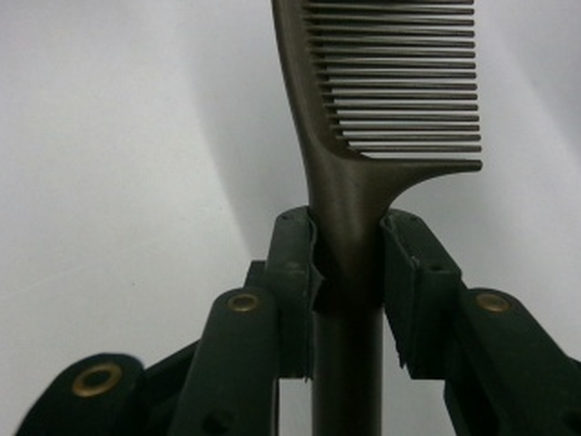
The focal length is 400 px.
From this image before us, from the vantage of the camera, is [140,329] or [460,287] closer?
[460,287]

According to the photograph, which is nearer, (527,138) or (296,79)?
(296,79)

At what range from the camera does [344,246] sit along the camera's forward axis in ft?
0.30

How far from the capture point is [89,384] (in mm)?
57

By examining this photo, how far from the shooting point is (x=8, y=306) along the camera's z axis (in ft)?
0.51

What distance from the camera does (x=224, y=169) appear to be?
16.2 cm

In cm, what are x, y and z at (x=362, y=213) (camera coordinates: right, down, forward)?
(1.7, -0.1, 9.2)

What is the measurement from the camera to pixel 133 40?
0.586ft

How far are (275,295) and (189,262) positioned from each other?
0.09 metres

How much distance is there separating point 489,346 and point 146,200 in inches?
5.44

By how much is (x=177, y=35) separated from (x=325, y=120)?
0.12 metres

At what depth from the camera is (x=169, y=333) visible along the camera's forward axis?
14.8cm

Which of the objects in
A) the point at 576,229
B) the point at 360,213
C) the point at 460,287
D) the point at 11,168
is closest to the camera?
the point at 460,287

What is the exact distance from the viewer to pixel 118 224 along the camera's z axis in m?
0.16

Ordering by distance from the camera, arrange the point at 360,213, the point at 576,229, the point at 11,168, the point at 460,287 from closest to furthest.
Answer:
the point at 460,287
the point at 360,213
the point at 576,229
the point at 11,168

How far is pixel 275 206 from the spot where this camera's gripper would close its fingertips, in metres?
0.05

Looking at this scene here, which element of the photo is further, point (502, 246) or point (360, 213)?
point (502, 246)

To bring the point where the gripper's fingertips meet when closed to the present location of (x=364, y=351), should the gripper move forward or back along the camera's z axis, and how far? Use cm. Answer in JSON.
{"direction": "back", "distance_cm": 1.8}

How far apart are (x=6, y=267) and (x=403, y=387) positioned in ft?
0.51

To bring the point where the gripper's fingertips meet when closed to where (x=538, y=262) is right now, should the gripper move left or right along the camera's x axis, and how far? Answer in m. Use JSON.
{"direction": "right", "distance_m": 0.079}

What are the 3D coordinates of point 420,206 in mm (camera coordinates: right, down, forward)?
(51, -5, 152)

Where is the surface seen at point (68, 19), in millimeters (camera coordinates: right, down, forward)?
(-101, -90, 184)

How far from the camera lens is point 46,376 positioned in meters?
0.15

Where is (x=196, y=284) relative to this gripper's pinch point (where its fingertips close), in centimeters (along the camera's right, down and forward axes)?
(-5.1, 1.9, 4.0)

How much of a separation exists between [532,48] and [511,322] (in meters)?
0.15

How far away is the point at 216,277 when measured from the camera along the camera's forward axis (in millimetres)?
152
